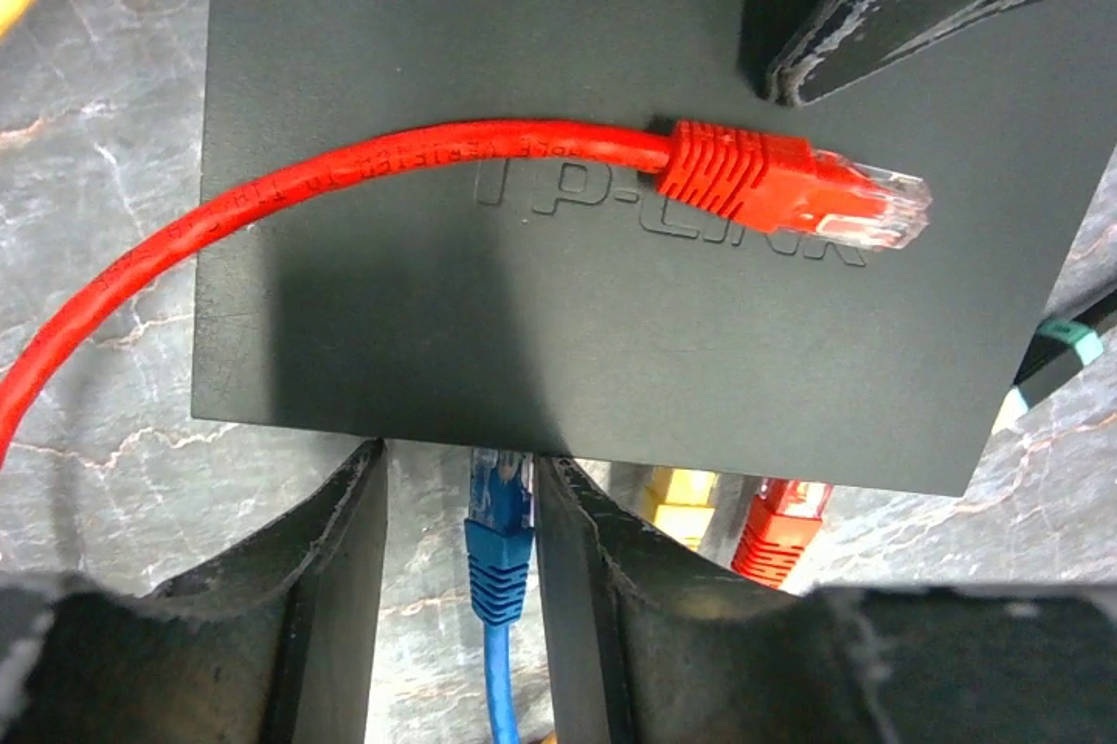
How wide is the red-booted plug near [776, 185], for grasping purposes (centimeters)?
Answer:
1.4 cm
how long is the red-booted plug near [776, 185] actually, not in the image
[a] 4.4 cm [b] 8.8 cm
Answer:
[a] 4.4 cm
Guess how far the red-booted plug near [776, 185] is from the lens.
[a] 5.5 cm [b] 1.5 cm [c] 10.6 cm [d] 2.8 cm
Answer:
[c] 10.6 cm
